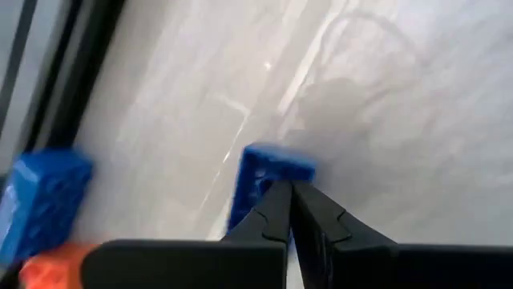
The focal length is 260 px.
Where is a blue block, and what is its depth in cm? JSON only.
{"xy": [50, 172], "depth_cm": 13.7}
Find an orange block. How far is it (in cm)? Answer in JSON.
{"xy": [50, 271], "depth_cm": 15.5}
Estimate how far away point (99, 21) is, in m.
0.135
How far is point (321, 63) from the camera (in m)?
0.125
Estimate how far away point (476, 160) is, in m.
0.115
